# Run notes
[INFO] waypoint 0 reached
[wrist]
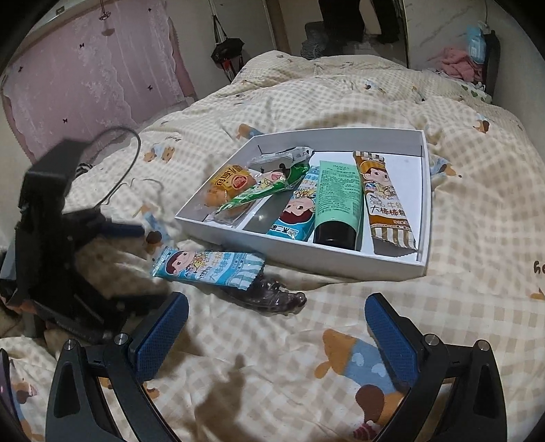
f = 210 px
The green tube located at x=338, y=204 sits 166 mm from the camera.
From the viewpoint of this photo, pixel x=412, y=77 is 473 mm away.
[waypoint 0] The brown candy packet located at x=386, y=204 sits 170 mm from the camera.
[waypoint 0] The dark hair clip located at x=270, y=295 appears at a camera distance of 158 mm.
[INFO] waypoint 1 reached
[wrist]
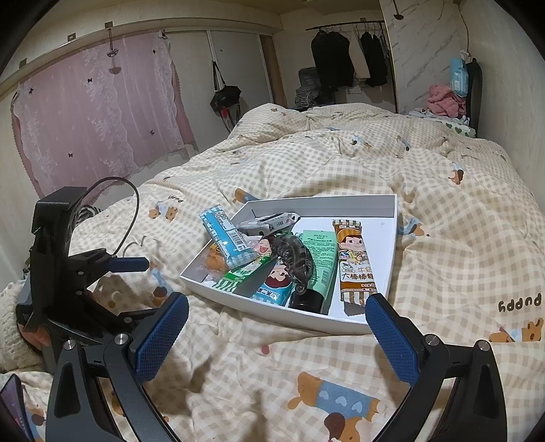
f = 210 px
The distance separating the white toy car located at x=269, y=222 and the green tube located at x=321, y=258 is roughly 99 mm.
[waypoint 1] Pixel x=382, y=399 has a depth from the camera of 86 mm.
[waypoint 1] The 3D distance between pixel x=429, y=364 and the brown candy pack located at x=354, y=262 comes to 179 mm.
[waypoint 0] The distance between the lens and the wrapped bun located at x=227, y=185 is 243 mm.
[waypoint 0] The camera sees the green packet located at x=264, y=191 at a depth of 214 mm.
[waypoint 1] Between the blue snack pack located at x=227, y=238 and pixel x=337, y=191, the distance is 192 mm.
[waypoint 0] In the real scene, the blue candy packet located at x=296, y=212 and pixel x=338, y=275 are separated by 76 mm, point to point.
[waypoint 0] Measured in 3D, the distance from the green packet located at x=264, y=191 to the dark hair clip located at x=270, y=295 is 104 mm.
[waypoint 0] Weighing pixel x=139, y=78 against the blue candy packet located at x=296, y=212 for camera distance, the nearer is the blue candy packet located at x=296, y=212.
